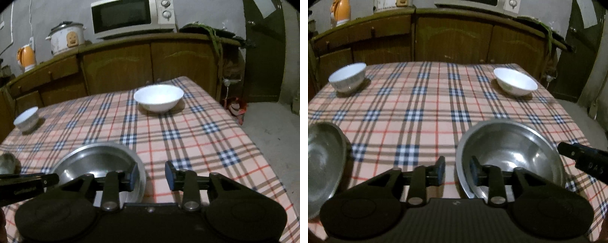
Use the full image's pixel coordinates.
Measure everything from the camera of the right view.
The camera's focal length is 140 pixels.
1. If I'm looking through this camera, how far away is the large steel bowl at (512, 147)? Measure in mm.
~221 millimeters.
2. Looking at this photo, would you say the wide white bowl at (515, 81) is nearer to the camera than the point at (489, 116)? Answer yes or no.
No.
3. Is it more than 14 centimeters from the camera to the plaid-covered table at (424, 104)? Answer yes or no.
Yes.
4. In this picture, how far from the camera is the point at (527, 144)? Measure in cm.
~21.4 centimeters.
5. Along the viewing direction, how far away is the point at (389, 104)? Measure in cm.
~30.0 centimeters.
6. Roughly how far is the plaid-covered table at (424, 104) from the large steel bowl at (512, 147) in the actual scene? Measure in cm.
~21.0 centimeters.
